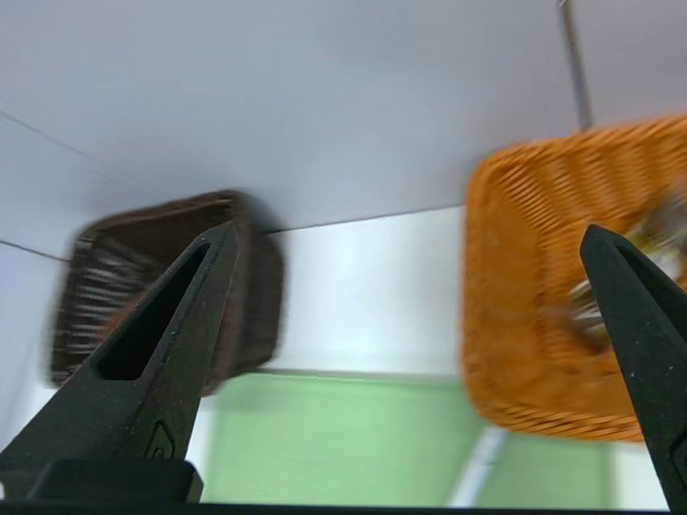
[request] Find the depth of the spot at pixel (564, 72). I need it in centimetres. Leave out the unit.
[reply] 26.5
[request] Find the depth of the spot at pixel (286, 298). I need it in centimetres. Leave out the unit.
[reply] 51.9
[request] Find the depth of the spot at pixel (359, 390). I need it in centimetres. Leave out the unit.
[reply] 43.5
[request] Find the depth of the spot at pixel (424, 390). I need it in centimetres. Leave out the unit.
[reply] 40.2
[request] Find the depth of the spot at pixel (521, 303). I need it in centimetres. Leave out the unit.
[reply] 35.6
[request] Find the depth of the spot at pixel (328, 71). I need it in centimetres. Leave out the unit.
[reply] 29.1
